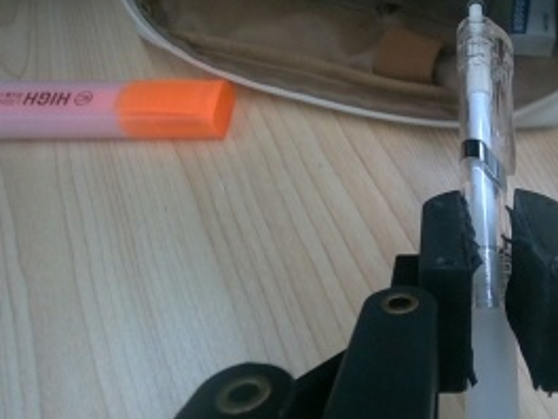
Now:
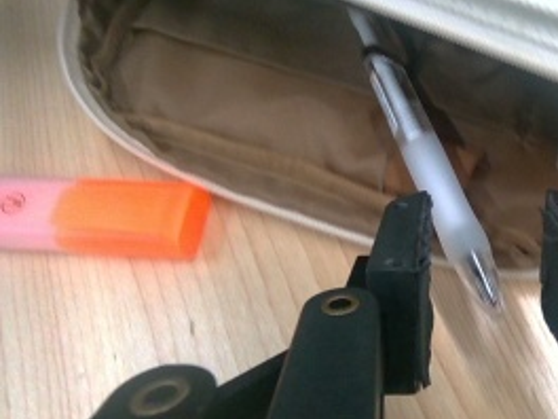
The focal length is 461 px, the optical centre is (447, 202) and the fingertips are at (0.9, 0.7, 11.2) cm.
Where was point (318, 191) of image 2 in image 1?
[321, 78]
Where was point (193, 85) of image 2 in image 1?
[220, 8]
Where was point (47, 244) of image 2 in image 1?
[109, 129]
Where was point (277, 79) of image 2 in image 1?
[287, 1]
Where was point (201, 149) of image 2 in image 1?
[228, 54]
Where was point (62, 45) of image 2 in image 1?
out of view
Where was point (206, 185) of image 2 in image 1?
[232, 77]
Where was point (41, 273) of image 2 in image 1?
[104, 154]
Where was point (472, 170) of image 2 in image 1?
[437, 55]
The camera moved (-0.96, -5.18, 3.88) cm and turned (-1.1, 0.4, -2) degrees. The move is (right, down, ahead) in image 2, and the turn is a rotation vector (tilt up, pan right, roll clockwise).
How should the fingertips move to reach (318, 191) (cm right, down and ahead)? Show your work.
Match in image 1: (321, 78)
Lens distortion: small
Without the rotation = (321, 78) rotated by (1.1, -0.4, 2) degrees = (321, 64)
Disparity in y = 64 - 191 = -127 px
Pixels from centre = 64 - 202 = -138 px
Depth = (focal length · move down - pixels from centre · move ahead) / disparity = (461 · (-5.18) - (-138) · 3.88) / (-127) = (-2387.98 - (-535.44)) / (-127) = -1852.54 / (-127) = 14.6 cm
Right of the camera = (x - centre x) · depth / focal length = (318 - 447) · 14.6 / 461 = -4.1 cm
Down from the camera = (y - centre y) · depth / focal length = (191 - 202) · 14.6 / 461 = -0.3 cm
Offset = (right, down, depth) - fingertips = (-4.1, -0.3, 14.6) - (0.9, 0.7, 11.2) = (-5.0, -1.0, 3.4) cm
If I closed now, would that point be between the fingertips? no
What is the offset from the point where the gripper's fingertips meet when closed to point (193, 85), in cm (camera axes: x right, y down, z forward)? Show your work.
Match in image 1: (220, 8)
Lens distortion: small
Without the rotation = (220, 8) rotated by (1.1, -0.4, 2) degrees = (221, -11)
Disparity in y = -11 - 85 = -96 px
Pixels from centre = -11 - 202 = -213 px
Depth = (focal length · move down - pixels from centre · move ahead) / disparity = (461 · (-5.18) - (-213) · 3.88) / (-96) = (-2387.98 - (-826.44)) / (-96) = -1561.54 / (-96) = 16.3 cm
Right of the camera = (x - centre x) · depth / focal length = (193 - 447) · 16.3 / 461 = -9.0 cm
Down from the camera = (y - centre y) · depth / focal length = (85 - 202) · 16.3 / 461 = -4.1 cm
Offset = (right, down, depth) - fingertips = (-9.0, -4.1, 16.3) - (0.9, 0.7, 11.2) = (-9.9, -4.8, 5.1) cm
If I closed now, would that point be between the fingertips? no
